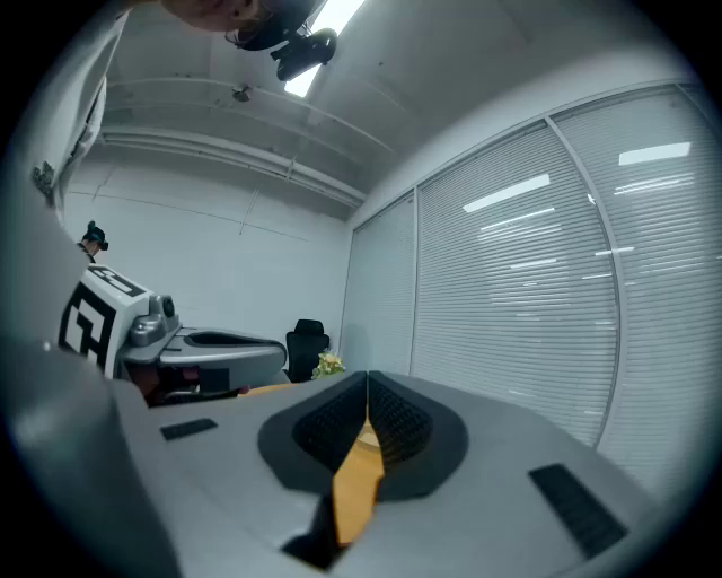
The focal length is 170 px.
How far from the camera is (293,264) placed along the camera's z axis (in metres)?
2.080

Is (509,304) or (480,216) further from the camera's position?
(480,216)

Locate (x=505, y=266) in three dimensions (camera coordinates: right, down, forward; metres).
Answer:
(0.715, -0.099, 0.712)

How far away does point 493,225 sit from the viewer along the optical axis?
2.585 ft

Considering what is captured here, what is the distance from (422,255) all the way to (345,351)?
1315 mm

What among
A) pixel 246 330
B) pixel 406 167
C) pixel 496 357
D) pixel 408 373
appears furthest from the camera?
pixel 246 330

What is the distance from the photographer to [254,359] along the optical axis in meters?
0.116

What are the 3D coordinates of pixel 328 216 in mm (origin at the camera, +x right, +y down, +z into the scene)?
(-523, -1054, 2416)

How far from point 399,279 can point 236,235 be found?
6.451ft

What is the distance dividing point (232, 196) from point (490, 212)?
269.9 cm

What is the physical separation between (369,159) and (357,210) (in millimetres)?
812

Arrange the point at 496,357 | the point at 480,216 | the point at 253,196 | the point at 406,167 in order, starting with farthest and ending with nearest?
the point at 253,196, the point at 406,167, the point at 480,216, the point at 496,357

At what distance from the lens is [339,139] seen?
1.941 meters

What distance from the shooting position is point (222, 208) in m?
1.673

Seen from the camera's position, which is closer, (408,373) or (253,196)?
(408,373)

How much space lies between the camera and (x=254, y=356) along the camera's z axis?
11.6cm

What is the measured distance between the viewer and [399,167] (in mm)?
1611

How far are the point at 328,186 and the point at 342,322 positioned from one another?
1714 millimetres

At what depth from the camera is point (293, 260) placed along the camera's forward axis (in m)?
2.083

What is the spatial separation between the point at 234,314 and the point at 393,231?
194.5 cm

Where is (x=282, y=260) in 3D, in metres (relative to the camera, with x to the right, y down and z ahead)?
(-1.020, -0.333, 2.012)

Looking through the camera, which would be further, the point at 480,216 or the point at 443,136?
the point at 443,136

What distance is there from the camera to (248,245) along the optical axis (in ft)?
5.979
